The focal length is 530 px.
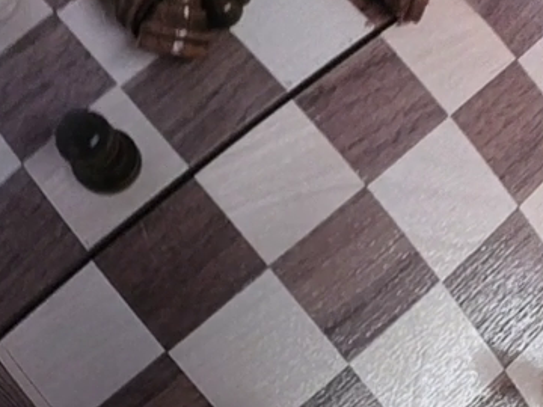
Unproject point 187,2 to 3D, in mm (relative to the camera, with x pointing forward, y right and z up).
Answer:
(114, -18, 46)

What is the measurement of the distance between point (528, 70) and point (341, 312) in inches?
3.46

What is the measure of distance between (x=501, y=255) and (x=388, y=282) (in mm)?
32

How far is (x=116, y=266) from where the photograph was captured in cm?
11.9

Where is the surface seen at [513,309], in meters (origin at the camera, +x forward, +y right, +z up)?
(0.127, 0.063, -0.026)

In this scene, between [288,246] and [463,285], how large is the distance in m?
0.045

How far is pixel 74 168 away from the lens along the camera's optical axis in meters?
0.114

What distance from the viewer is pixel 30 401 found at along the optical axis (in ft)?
0.366

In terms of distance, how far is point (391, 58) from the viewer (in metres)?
0.134

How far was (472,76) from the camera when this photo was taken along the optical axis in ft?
0.446

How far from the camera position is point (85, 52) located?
0.127 meters

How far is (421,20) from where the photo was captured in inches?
5.39

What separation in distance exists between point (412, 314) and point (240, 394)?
0.149 feet

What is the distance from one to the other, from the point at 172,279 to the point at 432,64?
0.087 meters

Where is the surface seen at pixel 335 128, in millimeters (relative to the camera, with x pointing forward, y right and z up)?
(129, 16, 18)

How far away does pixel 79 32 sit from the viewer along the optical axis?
12.8cm

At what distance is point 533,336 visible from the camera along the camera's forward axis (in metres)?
0.127

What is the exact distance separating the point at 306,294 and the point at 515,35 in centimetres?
9.6
